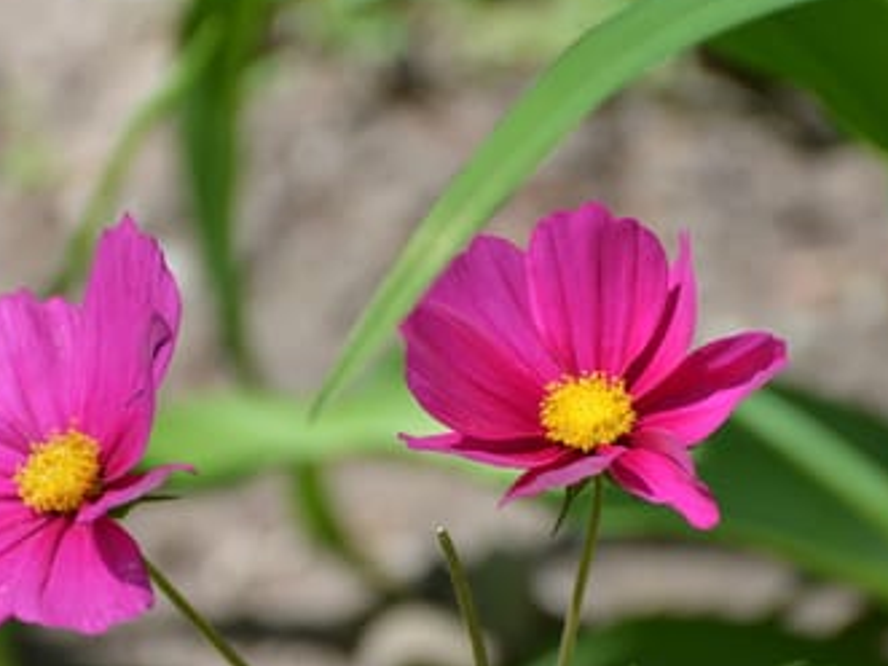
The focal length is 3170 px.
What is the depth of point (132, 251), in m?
0.479
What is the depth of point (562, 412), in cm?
47.9
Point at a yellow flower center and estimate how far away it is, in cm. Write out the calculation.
Location: (586, 412)
Edge pixels: (543, 414), (631, 406)
Size in pixels = sqrt((631 - 543)^2 + (414 - 406)^2) = 88 px
Actual size ≈ 1.3 cm
Depth = focal length * actual size / size in pixels = 3170 * 1.3 / 88 = 46.8 cm
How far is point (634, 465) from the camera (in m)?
0.471
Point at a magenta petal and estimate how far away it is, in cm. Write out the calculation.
Location: (127, 342)
Edge pixels: (114, 476), (132, 221)
Size in pixels = sqrt((132 - 114)^2 + (476 - 221)^2) = 256 px
Actual size ≈ 3.9 cm
Depth = focal length * actual size / size in pixels = 3170 * 3.9 / 256 = 48.3 cm
